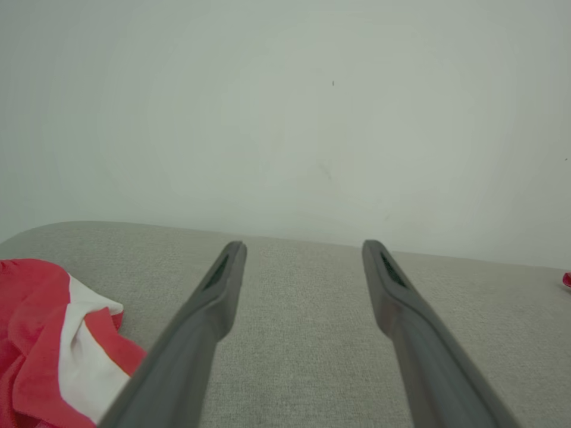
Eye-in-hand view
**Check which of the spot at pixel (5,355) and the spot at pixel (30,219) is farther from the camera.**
the spot at pixel (30,219)

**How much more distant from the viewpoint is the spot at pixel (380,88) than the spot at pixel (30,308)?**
about 0.318 metres

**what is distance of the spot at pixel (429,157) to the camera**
about 0.598 metres

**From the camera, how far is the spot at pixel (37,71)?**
about 0.493 metres

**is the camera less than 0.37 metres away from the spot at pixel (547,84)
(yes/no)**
no

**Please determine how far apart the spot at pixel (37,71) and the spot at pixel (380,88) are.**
about 0.603 metres

